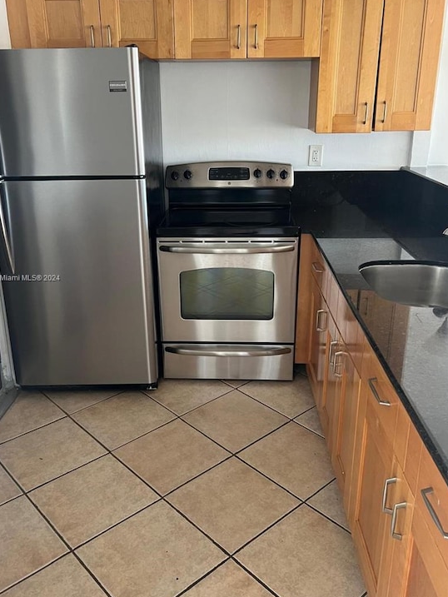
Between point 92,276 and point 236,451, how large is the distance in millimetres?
1063

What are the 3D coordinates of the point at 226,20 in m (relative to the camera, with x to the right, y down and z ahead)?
(0.01, -1.33, 2.47)

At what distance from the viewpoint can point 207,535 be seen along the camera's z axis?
191 cm

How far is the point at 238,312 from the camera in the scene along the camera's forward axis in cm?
275

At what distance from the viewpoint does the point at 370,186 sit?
3.01 metres

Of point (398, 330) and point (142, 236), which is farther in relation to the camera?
point (142, 236)

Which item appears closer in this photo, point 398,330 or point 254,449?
point 398,330

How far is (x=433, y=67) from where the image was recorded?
2.48 metres

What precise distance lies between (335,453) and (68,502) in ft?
3.45

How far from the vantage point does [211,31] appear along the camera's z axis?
248 centimetres

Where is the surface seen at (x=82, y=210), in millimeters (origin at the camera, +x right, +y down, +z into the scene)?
(-661, -411, 2422)

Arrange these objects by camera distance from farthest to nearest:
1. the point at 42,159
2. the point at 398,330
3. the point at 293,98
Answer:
the point at 293,98 → the point at 42,159 → the point at 398,330

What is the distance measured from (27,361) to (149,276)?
778 millimetres

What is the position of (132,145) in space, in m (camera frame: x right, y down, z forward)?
(-0.41, -0.69, 2.33)

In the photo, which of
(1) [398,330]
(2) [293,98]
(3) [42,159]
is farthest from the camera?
(2) [293,98]

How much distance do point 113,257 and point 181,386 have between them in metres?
0.82

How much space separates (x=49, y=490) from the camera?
213cm

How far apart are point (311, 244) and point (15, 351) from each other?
1.60 meters

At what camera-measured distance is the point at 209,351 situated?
281 cm

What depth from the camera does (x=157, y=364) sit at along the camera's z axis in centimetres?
286

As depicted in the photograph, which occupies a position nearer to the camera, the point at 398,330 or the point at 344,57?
the point at 398,330

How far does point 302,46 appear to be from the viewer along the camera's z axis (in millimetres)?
2483

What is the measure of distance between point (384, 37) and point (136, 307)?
1.76 metres
